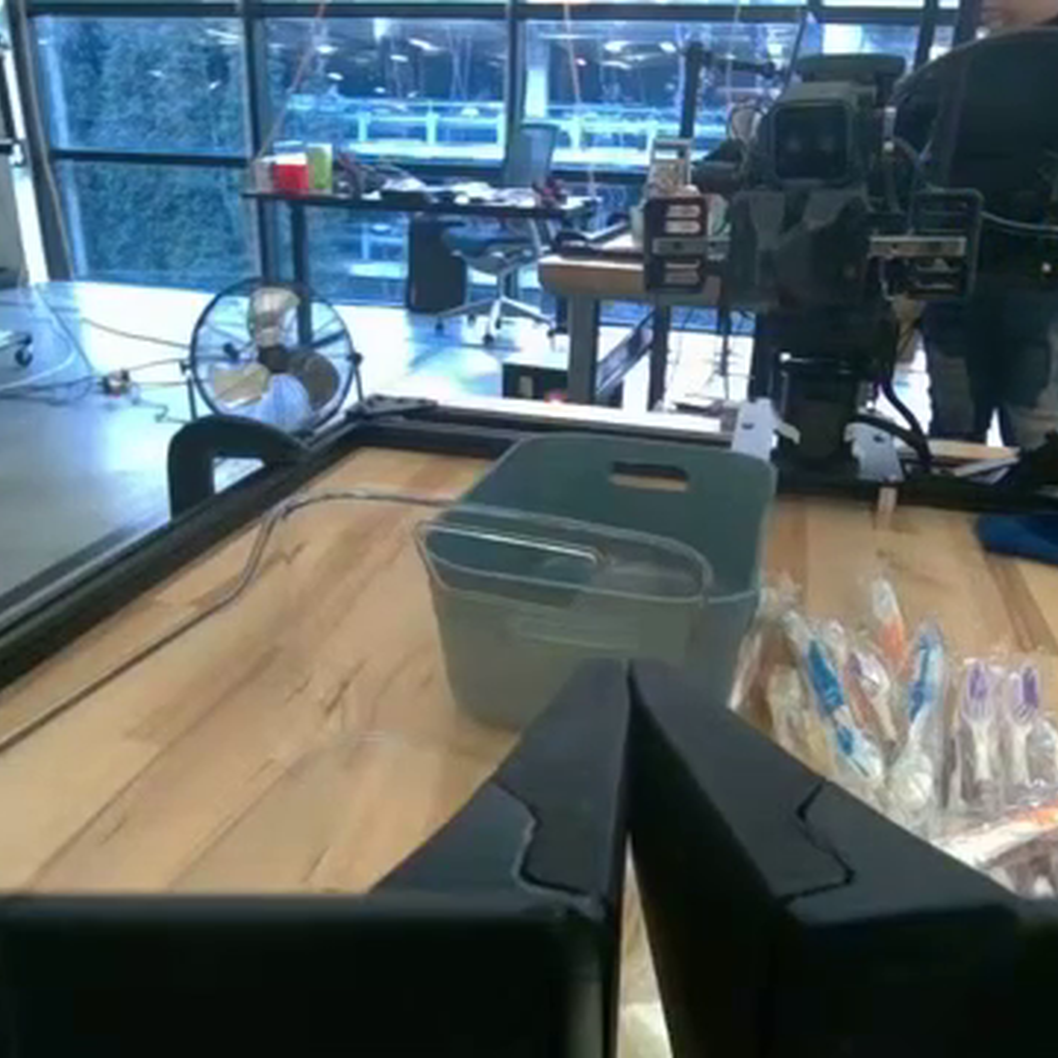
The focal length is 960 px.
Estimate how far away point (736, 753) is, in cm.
8.0
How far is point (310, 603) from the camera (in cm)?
52.3
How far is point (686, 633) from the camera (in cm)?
36.3
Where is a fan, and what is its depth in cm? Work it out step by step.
Pixel: (271, 362)
Edges: (196, 332), (355, 376)
Apparent size = sqrt((355 - 196)^2 + (376 - 332)^2) = 165 px
True size ≈ 63.2 cm
Depth = focal length * true size / apparent size = 960 * 63.2 / 165 = 367.7 cm
